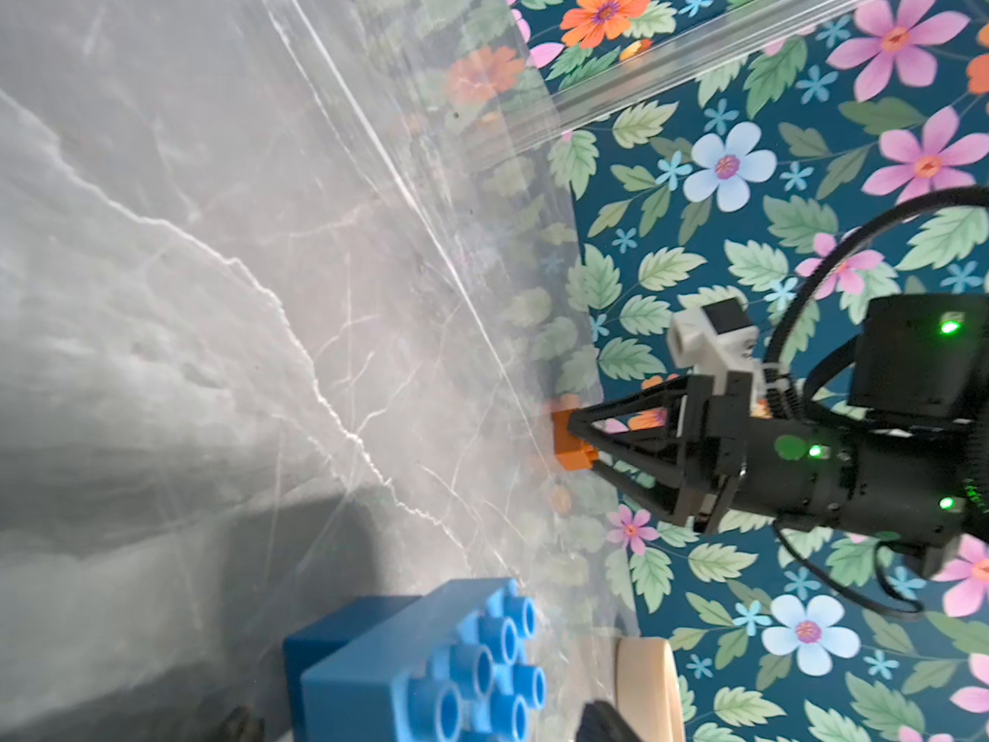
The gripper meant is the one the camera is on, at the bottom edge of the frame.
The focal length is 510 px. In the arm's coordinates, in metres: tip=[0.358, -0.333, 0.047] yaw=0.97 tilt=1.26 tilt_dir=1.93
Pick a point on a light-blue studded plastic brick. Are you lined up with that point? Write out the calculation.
Light-blue studded plastic brick: pixel (412, 737)
Going straight down, the gripper lands at: (431, 726)
Offset right in the picture ≈ -0.018 m
Offset up in the picture ≈ 0.000 m
Picture right, in the arm's axes = (cos(yaw), sin(yaw)) = (cos(0.97), sin(0.97)) = (0.565, 0.825)
Picture up, in the arm's axes = (-sin(yaw), cos(yaw)) = (-0.825, 0.565)
Move = offset right × picture right + offset up × picture up = -0.018 × (0.565, 0.825) + 0.000 × (-0.825, 0.565) = (-0.010, -0.015) m
Target = tip + move = (0.358, -0.333) + (-0.010, -0.015) = (0.348, -0.348) m
Distance to move = √((-0.010)² + (-0.015)²) = 0.018 m
Lined up (within 0.02 m)? 0.018 < 0.02, so yes
